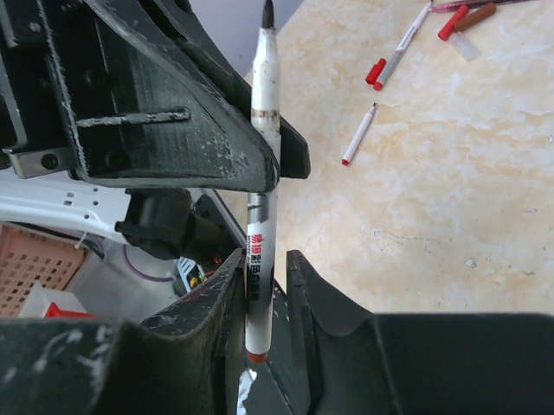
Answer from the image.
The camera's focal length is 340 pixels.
Of the red cap near column 460, row 13 and the pen near column 266, row 67, the one with less distance to the fingertips is the pen.
